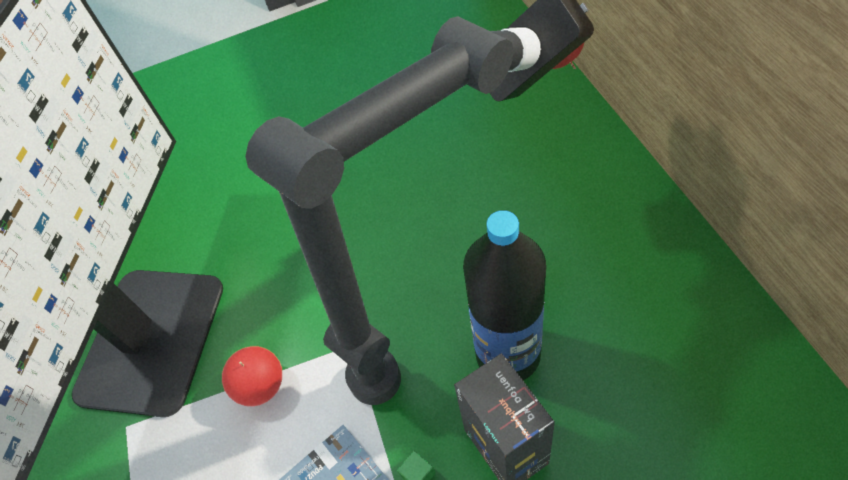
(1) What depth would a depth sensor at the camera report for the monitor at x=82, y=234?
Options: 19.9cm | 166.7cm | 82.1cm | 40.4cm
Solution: 82.1cm
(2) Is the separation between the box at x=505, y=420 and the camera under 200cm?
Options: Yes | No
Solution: Yes
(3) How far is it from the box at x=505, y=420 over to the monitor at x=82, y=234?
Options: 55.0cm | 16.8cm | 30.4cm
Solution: 55.0cm
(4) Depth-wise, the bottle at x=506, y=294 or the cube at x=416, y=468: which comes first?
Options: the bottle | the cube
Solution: the bottle
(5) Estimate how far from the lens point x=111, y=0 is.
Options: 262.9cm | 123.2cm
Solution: 262.9cm
